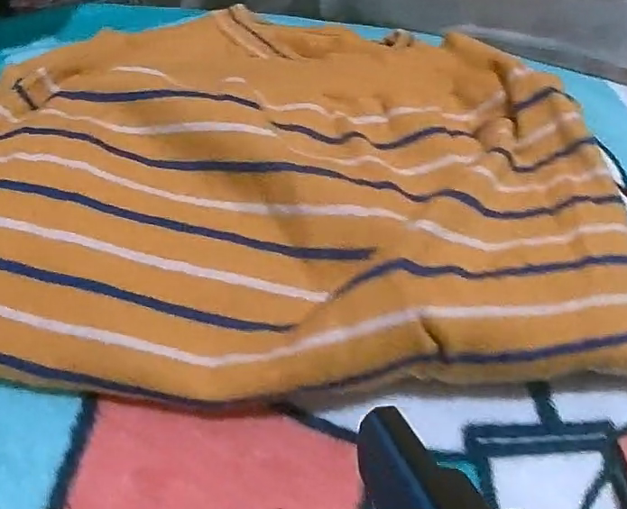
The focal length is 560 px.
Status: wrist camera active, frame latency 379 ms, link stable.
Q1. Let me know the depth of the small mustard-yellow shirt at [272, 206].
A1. about 264 mm

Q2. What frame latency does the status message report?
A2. The reported latency is 379 ms.

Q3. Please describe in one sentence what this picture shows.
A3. A mustard-yellow top with navy and white stripes lies on a brightly patterned surface, with a dark gripper tip visible at the lower edge.

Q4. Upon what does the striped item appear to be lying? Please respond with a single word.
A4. Blanket

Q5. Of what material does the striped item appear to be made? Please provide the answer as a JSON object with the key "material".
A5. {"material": "fabric"}

